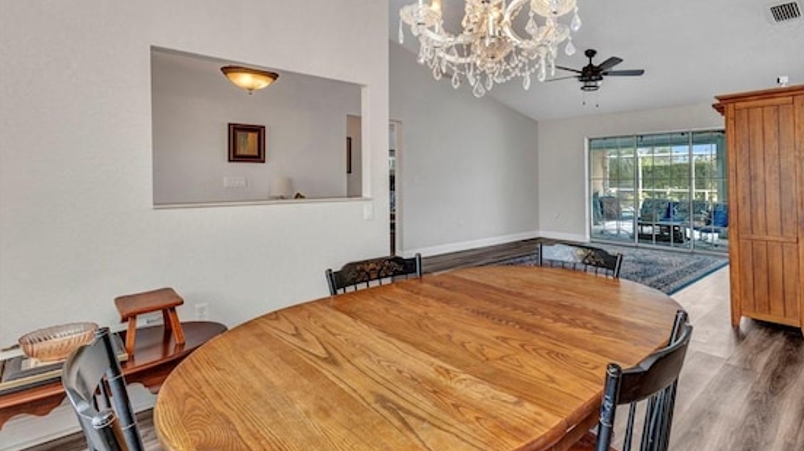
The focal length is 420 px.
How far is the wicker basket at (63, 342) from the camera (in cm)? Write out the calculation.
Edge pixels: (18, 346), (98, 328)
Actual size ≈ 32.5 cm
Size in pixels = √((98 − 18)² + (346 − 328)²) = 82 px
Depth = focal length × actual size ÷ size in pixels = 420 × 32.5 ÷ 82 = 166.5 cm
